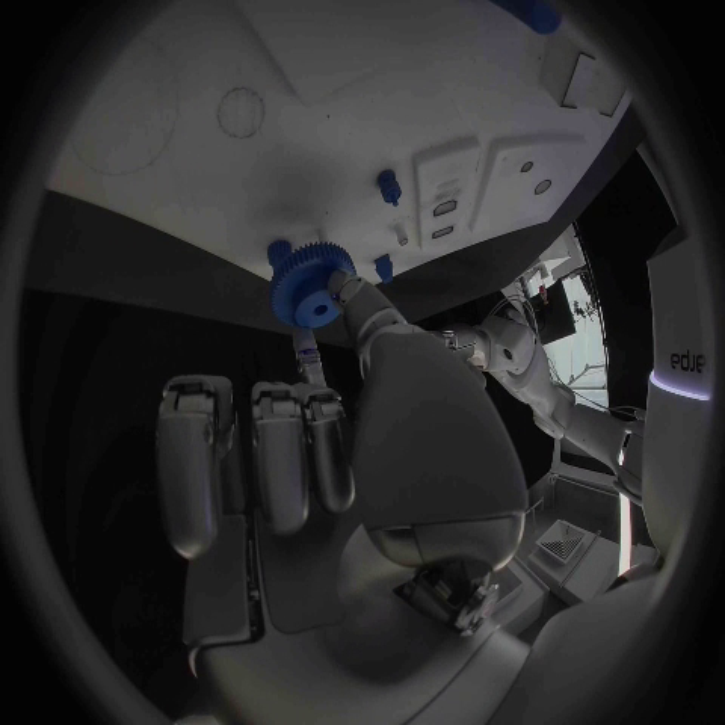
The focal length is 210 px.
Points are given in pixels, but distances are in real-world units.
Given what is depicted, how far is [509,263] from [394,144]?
1.354 ft

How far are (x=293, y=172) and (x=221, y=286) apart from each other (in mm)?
129

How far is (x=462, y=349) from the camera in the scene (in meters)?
0.297

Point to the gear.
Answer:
(313, 281)

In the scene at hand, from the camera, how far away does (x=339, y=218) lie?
154mm

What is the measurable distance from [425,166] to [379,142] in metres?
0.037

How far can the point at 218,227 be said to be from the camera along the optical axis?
113mm

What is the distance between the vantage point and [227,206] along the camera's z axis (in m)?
0.102

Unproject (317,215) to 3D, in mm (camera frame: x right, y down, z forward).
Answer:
(-31, -93, 143)

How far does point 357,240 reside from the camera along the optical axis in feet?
0.625

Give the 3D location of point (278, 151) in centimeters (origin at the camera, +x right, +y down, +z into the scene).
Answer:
(-4.4, -9.5, 8.6)

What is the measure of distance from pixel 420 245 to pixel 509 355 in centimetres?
20.8

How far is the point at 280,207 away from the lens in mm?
123

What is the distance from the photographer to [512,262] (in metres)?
0.354

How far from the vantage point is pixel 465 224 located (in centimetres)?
19.5

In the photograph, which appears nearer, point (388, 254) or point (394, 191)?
point (394, 191)

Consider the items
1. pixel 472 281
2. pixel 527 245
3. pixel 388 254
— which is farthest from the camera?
pixel 472 281

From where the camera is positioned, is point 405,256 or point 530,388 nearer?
point 405,256
